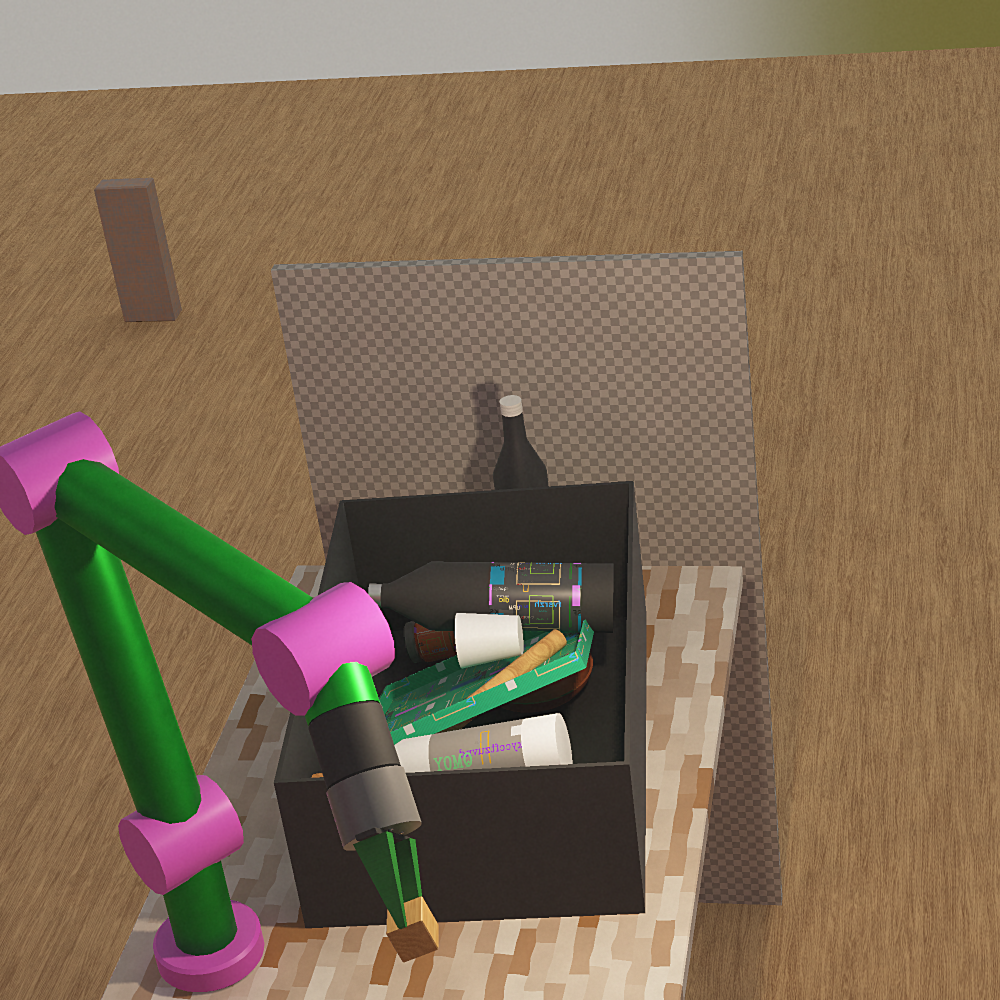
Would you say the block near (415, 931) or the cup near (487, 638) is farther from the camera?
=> cup
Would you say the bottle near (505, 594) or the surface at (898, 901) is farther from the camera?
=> surface at (898, 901)
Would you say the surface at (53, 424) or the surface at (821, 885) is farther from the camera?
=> surface at (821, 885)
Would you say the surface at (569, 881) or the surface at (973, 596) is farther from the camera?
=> surface at (973, 596)
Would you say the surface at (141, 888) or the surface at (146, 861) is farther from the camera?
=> surface at (141, 888)
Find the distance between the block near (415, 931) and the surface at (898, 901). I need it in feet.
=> 6
